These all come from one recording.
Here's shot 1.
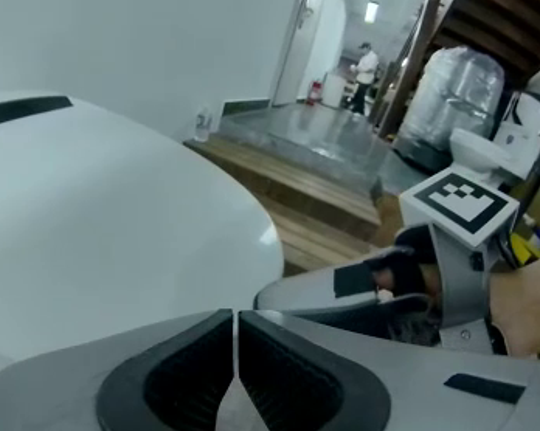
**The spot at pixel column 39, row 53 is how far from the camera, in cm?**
Roughly 31 centimetres.

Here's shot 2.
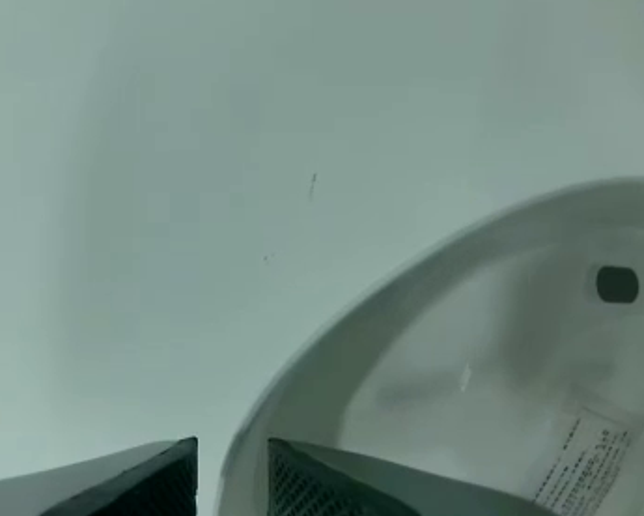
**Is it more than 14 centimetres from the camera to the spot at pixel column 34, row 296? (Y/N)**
Y

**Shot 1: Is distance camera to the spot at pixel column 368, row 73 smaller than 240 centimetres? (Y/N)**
N

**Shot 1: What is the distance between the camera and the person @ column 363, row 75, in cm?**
About 418 centimetres.

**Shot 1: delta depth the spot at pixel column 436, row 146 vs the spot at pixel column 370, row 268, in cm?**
It's 155 centimetres deeper.

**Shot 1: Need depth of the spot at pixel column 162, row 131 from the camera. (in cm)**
91 centimetres or so.

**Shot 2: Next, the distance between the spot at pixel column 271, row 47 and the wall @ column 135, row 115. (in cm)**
It comes to 13 centimetres.

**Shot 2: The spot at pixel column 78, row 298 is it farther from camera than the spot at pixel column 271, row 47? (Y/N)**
N

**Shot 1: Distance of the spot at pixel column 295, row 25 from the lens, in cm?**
174 centimetres or so.

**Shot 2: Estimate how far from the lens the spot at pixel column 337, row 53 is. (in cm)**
Depth: 23 centimetres.

